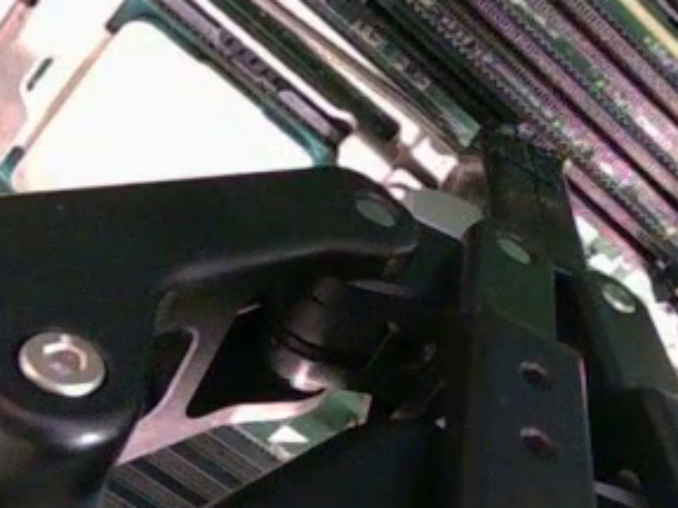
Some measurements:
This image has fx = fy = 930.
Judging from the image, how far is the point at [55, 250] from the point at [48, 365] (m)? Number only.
0.015
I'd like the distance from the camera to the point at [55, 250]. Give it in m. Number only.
0.086
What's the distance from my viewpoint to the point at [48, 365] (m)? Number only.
0.074
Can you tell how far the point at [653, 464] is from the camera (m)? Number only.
0.090
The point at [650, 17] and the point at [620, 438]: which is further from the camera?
point at [650, 17]
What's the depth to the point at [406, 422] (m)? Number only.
0.088
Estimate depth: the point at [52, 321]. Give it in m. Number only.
0.078
